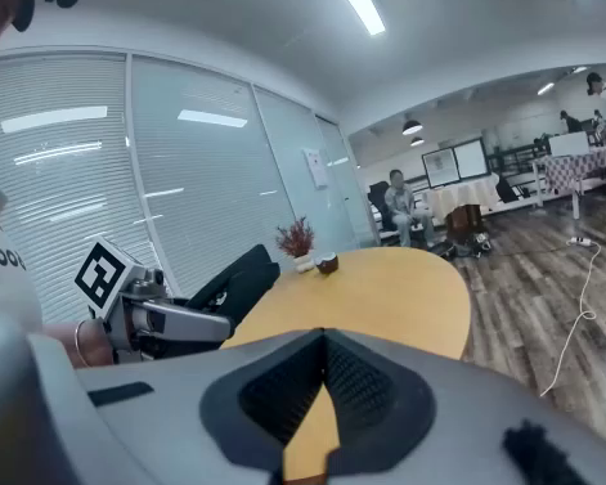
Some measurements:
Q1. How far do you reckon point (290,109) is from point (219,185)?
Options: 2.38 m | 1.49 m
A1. 1.49 m

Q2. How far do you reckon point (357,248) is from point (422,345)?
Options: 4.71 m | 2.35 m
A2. 2.35 m

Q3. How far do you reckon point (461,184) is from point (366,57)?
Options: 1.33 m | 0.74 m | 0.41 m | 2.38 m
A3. 2.38 m

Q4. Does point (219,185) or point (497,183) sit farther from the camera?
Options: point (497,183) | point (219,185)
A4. point (497,183)

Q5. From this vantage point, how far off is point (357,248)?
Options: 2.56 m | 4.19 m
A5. 2.56 m

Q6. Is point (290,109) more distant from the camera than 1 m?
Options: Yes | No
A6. Yes

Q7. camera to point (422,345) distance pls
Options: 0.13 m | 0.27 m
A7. 0.27 m

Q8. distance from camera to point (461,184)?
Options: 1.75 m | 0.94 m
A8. 1.75 m

